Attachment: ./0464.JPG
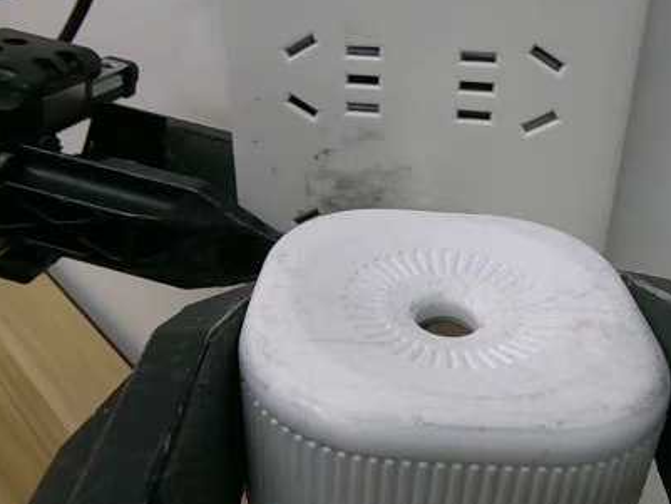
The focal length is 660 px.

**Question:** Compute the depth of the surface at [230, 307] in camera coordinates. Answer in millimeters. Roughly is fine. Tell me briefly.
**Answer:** 90 millimetres, roughly.

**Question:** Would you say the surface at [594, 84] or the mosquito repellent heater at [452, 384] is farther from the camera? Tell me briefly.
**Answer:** Probably the surface at [594, 84].

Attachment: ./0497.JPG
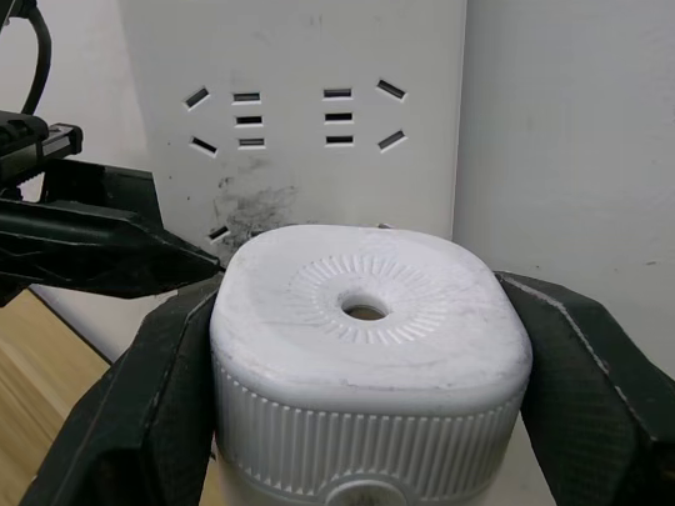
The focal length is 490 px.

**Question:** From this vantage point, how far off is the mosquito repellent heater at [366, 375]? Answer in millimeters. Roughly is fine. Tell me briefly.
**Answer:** 70 millimetres.

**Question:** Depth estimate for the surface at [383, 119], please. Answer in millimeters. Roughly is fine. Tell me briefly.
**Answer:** I'd say 116 millimetres.

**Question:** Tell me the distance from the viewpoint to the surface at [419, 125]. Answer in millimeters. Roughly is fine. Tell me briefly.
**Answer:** Looks like 117 millimetres.

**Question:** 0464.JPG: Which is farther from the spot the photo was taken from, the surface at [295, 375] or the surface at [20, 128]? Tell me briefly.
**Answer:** The surface at [20, 128] is the farther one.

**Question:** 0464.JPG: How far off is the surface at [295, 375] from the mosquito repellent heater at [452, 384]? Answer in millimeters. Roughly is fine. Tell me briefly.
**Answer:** Estimated: 18 millimetres.

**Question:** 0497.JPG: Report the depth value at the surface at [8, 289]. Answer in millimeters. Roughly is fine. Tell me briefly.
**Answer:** Roughly 155 millimetres from the viewpoint.

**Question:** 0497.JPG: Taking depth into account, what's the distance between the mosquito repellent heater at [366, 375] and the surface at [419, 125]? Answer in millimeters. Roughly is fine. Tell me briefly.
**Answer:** About 69 millimetres apart.

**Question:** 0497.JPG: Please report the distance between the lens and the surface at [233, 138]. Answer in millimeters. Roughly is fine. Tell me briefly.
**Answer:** Its depth is about 122 millimetres.

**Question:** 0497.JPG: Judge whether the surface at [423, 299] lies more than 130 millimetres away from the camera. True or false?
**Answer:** false

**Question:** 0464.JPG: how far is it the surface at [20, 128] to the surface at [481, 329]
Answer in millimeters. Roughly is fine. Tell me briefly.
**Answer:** The distance is about 129 millimetres.

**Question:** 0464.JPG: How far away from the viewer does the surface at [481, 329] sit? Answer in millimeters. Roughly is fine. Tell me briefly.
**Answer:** Close to 85 millimetres.

